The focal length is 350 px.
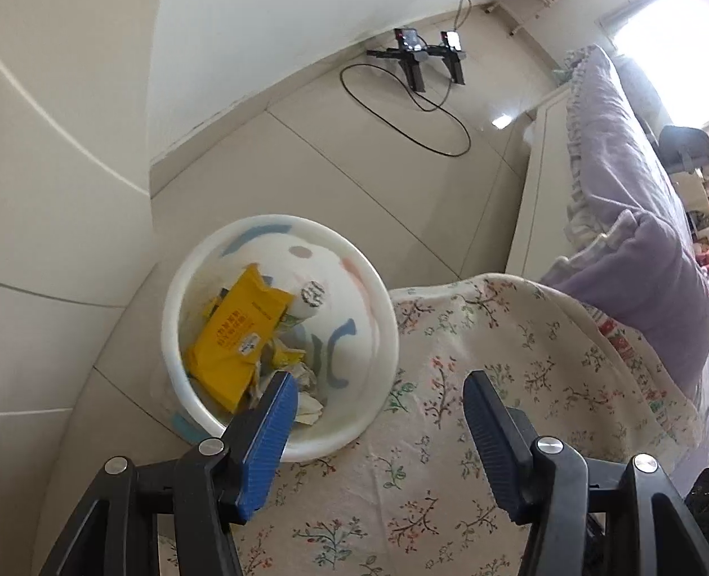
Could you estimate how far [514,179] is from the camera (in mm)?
1102

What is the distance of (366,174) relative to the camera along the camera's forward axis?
0.769m

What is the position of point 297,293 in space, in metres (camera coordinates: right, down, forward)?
(-0.057, 0.006, 0.341)

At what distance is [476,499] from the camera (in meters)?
0.271

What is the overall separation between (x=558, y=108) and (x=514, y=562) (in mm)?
1587

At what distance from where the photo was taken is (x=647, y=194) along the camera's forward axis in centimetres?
45.6

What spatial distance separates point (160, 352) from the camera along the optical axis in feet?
1.530

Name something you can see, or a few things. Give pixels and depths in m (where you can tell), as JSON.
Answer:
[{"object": "crumpled paper", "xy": [303, 389]}, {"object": "yellow snack wrapper", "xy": [238, 338], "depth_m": 0.308}]

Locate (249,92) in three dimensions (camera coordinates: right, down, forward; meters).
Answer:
(-0.208, -0.372, 0.567)

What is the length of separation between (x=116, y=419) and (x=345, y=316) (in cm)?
39.4

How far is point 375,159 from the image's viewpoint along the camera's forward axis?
798 millimetres

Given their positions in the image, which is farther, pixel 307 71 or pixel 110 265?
pixel 307 71

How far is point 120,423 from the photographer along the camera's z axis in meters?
0.402

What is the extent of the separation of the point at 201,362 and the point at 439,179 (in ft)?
2.613

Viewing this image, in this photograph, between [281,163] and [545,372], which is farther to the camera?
[281,163]

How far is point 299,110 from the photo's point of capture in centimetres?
73.1

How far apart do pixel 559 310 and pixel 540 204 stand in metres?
0.667

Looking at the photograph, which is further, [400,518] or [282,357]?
[282,357]
